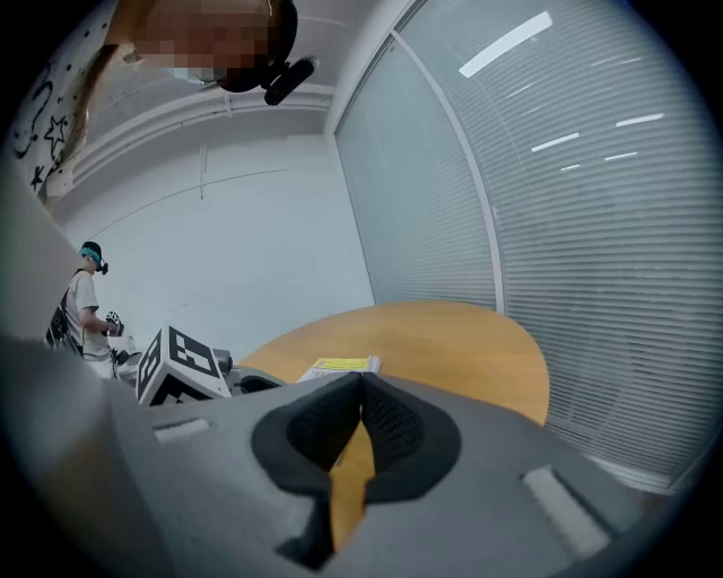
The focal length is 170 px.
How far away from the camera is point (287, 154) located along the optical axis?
153.1cm

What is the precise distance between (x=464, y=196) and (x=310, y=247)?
4.457ft

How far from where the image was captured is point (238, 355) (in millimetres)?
1327

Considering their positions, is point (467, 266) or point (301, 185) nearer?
point (467, 266)

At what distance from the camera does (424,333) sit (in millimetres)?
519

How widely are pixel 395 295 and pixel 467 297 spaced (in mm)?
593

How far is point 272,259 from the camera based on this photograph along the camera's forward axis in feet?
4.82

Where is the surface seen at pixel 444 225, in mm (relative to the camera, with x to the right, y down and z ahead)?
(404, -305, 767)

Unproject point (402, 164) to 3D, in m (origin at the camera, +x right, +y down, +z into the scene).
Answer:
(0.240, -0.731, 0.873)

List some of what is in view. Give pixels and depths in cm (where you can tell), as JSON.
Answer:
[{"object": "plain white wall", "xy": [250, 238], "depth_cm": 139.4}, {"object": "teal cap", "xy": [89, 251]}]

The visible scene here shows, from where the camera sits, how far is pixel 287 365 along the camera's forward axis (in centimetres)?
50.8

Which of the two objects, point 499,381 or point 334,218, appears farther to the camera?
point 334,218

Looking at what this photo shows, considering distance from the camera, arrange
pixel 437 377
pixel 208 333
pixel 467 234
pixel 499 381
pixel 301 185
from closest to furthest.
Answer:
pixel 499 381
pixel 437 377
pixel 467 234
pixel 208 333
pixel 301 185

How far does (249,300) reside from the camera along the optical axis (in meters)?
1.38

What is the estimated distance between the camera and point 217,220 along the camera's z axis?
1275 mm

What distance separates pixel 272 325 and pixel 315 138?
2202 mm

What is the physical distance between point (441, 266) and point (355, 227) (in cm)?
98.0

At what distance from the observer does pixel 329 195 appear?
168.0cm
